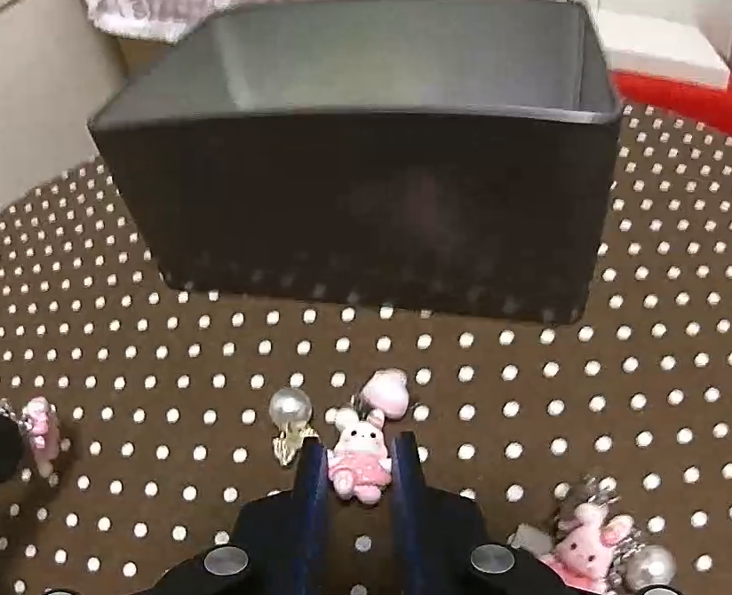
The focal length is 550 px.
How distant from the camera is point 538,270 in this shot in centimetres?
14.4

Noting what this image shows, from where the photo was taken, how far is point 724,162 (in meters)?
0.202

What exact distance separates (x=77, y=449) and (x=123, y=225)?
0.357 ft

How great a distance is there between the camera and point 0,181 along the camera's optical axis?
674mm

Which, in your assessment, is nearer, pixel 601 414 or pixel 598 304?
pixel 601 414

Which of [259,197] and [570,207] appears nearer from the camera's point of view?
[570,207]

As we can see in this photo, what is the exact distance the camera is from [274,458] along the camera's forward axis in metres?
0.139

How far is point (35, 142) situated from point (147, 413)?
78.0cm

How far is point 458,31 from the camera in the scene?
7.31 inches

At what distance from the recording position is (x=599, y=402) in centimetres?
13.8

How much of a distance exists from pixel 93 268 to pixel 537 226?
0.169 metres

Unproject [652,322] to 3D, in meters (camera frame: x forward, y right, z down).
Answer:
(0.152, 0.088, 0.007)

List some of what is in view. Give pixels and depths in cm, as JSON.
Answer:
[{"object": "grey box", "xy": [364, 196], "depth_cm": 13.8}]

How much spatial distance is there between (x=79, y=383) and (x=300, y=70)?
14.8cm

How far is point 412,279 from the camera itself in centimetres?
15.7

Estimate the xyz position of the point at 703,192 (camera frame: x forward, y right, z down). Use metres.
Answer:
(0.190, 0.136, -0.044)

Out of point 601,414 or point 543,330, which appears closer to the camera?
point 601,414

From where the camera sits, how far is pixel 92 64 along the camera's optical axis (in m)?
0.797
